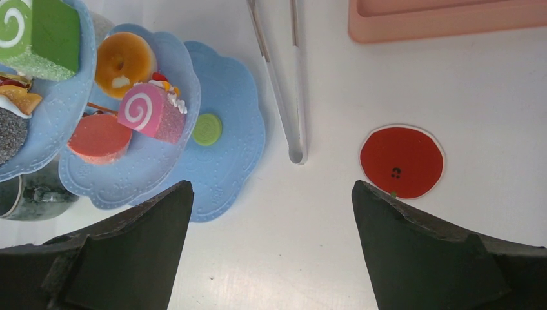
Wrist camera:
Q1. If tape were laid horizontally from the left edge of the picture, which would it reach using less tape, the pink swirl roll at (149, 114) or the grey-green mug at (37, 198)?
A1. the grey-green mug

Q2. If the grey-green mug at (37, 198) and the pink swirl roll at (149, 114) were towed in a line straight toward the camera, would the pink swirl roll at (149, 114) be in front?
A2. yes

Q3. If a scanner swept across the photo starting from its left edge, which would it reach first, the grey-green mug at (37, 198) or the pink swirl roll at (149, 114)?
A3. the grey-green mug

